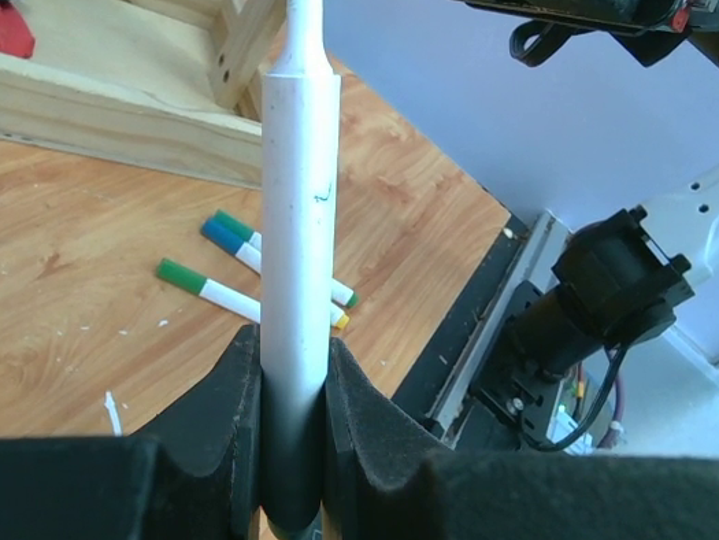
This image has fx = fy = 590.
1. What distance is the spot at [308, 463] from the camera at?
About 10.6 cm.
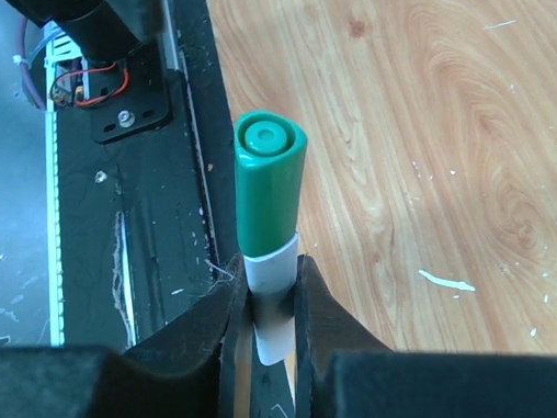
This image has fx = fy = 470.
2. What distance is the spot at [270, 235] from the camera at?
About 9.2 cm.
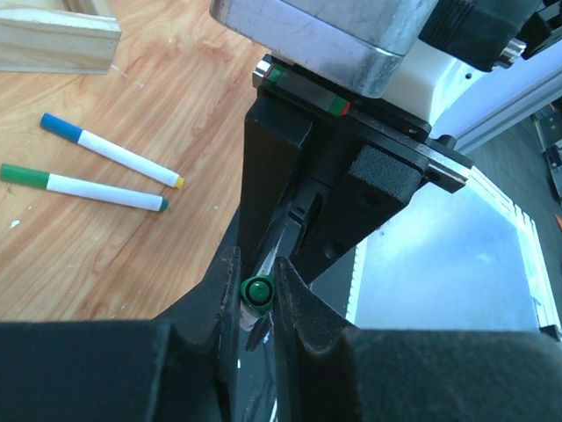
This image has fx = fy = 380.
3. What distance is the spot at [409, 130] from the camera at?
About 12.4 cm.
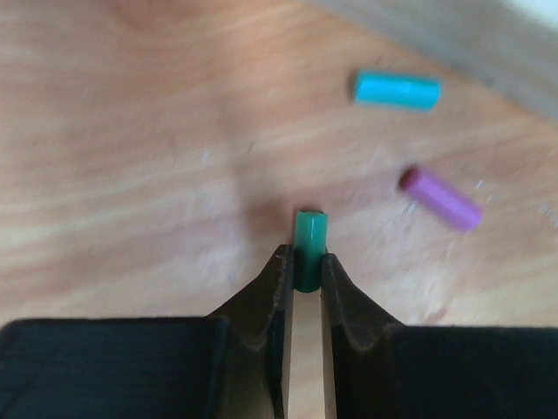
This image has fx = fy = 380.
4. What distance is the spot at [447, 95] from the camera at?
About 14.3 cm.
